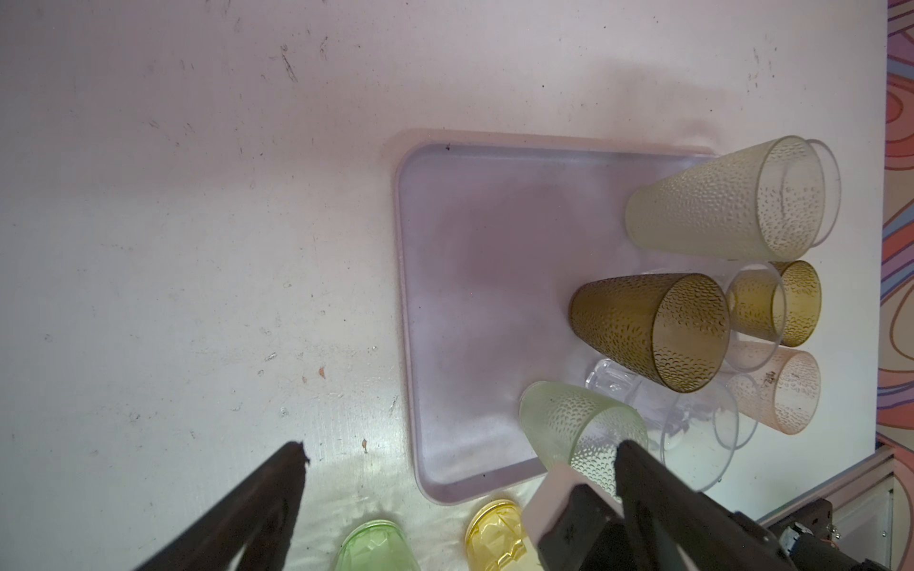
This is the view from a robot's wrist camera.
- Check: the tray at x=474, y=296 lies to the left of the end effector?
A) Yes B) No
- B) No
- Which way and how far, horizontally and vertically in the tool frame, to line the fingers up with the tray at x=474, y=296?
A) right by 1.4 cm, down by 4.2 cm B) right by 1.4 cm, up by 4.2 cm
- A) right by 1.4 cm, down by 4.2 cm
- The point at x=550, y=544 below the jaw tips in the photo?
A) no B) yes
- B) yes
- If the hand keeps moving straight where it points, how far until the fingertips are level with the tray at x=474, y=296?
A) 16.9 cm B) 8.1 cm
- A) 16.9 cm
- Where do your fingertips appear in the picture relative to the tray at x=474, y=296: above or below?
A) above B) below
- B) below
